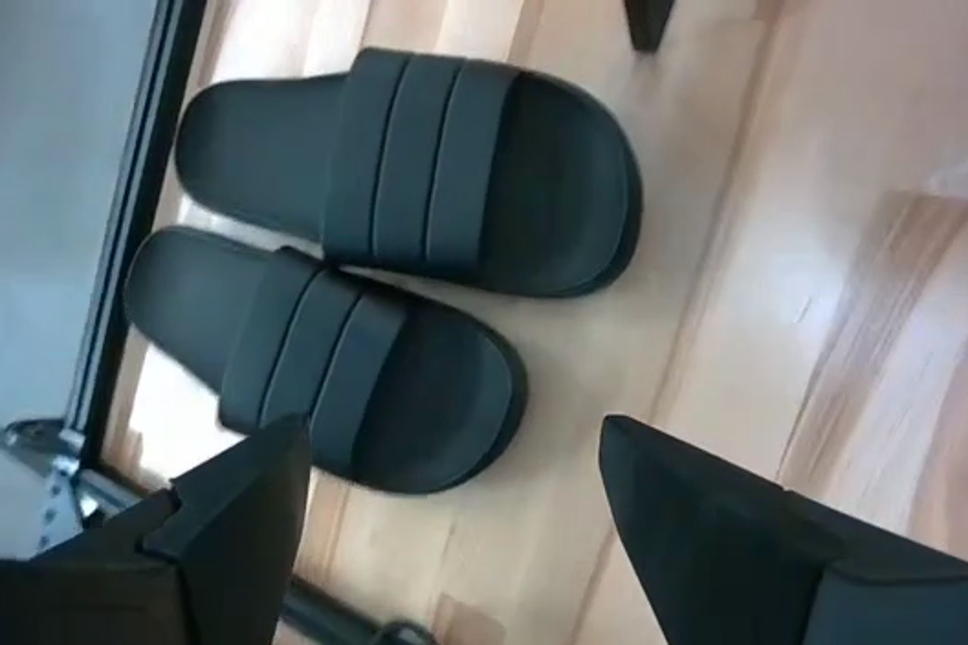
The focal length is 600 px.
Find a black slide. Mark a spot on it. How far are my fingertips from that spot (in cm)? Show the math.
Where the fingertips would meet: at (458, 439), depth ≈ 11.0 cm
Black slide: at (437, 163), depth ≈ 27.0 cm
Ahead = object depth - fingertip depth = 27.0 - 11.0 = 16.0 cm
Right of the fingertips ≈ 0.6 cm
Down from the fingertips ≈ -9.7 cm
Total distance = √(ahead² + right² + down²) = √(16.0² + 0.6² + (-9.7)²) = 18.7 cm
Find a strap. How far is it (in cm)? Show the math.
Position in the image: (420, 99)
Edge pixels: (397, 267), (434, 56)
Apparent size = √((434 - 397)² + (267 - 56)²) = 214 px
True size ≈ 10.1 cm
Depth = focal length · true size / apparent size = 600 · 10.1 / 214 = 28.3 cm
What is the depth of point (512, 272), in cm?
27.6
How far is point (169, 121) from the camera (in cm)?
41.6
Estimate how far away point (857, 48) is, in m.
0.252
